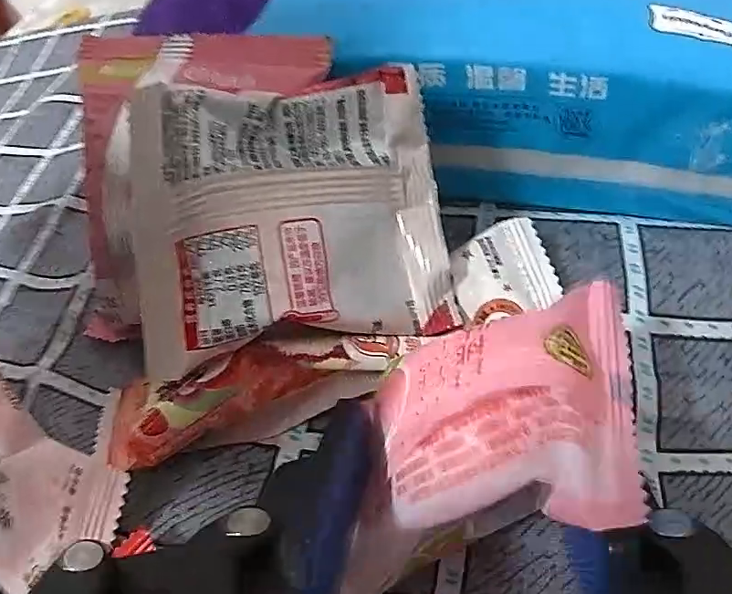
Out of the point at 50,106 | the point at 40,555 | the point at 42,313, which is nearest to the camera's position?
the point at 40,555

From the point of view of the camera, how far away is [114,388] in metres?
0.147

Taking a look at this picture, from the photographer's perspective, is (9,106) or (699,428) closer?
(699,428)

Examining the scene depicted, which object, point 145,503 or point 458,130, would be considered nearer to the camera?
point 145,503

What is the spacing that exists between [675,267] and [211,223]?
0.121 meters

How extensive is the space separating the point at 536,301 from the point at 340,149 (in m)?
0.058

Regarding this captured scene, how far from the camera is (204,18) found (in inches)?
8.93

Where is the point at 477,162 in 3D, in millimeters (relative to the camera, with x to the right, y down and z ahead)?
(31, -38, 153)

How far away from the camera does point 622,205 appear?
0.490ft

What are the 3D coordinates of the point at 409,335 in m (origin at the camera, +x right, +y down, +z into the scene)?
(0.010, 0.009, 0.126)

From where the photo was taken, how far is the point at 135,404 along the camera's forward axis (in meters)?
0.126

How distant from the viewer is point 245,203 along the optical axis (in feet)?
0.384

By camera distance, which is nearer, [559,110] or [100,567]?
[100,567]

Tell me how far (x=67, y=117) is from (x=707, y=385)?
300 millimetres

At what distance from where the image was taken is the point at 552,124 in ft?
0.438

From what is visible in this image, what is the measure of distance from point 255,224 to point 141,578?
2.88 inches

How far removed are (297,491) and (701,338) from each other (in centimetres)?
10.7

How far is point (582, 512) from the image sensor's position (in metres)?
0.077

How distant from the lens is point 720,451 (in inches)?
4.22

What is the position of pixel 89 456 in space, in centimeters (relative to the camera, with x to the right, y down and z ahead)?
(-6.5, 3.7, 11.6)

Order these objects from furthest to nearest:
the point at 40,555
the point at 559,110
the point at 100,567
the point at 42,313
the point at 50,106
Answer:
the point at 50,106
the point at 42,313
the point at 559,110
the point at 40,555
the point at 100,567

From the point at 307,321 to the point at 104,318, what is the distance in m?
0.081

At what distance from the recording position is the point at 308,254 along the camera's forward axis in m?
0.119
